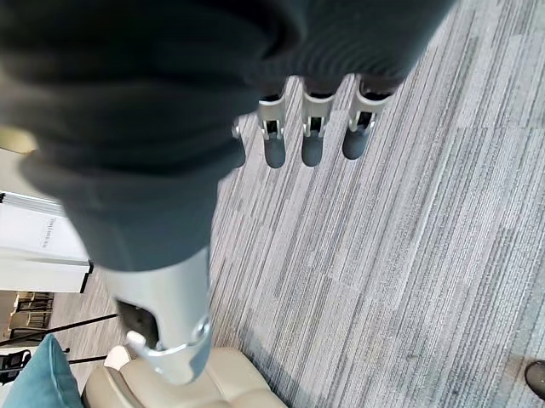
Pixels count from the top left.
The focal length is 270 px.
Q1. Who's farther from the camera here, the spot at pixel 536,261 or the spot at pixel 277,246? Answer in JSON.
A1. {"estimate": "spot at pixel 277,246"}

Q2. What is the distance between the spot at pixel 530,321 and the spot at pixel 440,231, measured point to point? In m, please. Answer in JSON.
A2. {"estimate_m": 0.215}

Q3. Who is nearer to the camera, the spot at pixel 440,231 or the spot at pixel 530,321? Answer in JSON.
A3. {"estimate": "spot at pixel 530,321"}

